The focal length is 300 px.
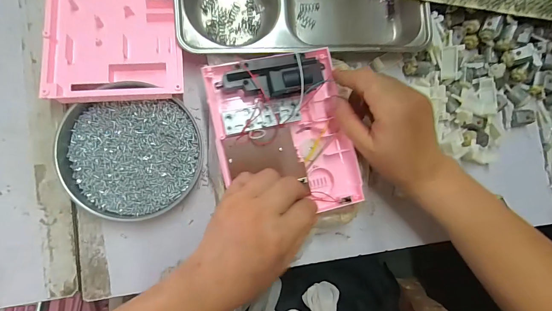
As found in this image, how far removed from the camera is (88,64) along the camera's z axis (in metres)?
0.299

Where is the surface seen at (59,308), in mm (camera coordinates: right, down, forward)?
(-393, 278, 546)

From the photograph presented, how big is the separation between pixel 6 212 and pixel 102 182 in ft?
0.305

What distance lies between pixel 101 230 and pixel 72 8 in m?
0.230

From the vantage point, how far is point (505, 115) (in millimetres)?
390

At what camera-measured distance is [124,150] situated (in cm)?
31.1

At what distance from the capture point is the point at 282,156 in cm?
29.9

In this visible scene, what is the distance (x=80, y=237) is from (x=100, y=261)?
0.032 metres

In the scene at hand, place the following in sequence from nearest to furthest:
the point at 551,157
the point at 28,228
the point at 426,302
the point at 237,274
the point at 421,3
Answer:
the point at 237,274, the point at 28,228, the point at 421,3, the point at 551,157, the point at 426,302

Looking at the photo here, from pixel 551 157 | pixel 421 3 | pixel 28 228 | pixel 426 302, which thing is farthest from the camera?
pixel 426 302

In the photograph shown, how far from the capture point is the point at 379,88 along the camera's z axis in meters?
0.261

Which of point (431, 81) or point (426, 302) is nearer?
point (431, 81)

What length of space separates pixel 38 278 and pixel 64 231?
0.049 m

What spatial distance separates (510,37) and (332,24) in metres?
0.214

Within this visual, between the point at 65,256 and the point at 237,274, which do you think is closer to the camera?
the point at 237,274

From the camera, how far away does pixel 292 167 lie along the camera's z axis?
11.79 inches

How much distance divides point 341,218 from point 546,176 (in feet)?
0.994

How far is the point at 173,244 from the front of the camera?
32.0 cm

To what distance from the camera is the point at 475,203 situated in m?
0.290

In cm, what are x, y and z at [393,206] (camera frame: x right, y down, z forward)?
(14.3, 6.2, 36.6)

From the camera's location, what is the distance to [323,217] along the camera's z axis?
0.313m

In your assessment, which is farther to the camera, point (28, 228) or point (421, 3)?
point (421, 3)

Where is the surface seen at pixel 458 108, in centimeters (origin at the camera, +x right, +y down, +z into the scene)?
(22.0, -5.7, 36.2)
